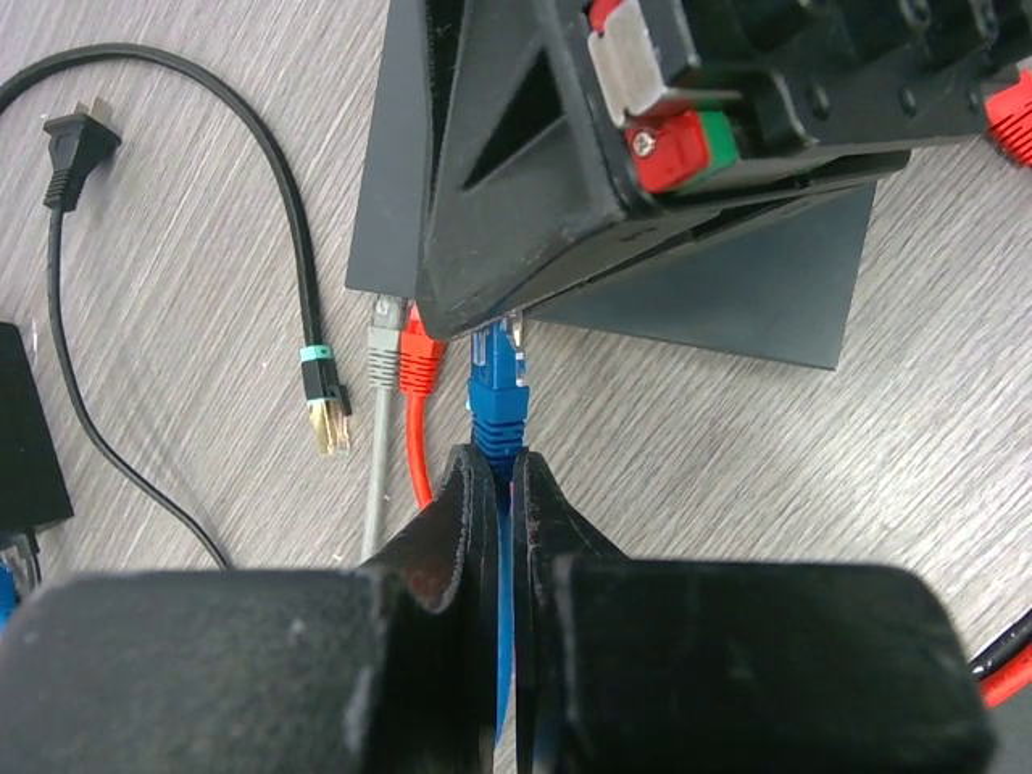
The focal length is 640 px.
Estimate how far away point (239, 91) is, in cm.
26.6
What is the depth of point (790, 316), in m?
0.17
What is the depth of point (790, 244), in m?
0.17
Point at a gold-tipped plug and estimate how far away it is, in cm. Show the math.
Position in the image: (328, 415)
Opposite edges: (325, 398), (334, 452)
Size in pixels = sqrt((334 - 325)**2 + (452 - 398)**2) = 55 px
Actual size ~ 2.1 cm
Depth = focal length * actual size / size in pixels = 640 * 2.1 / 55 = 24.4 cm
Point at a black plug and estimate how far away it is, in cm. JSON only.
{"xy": [84, 141], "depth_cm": 27.6}
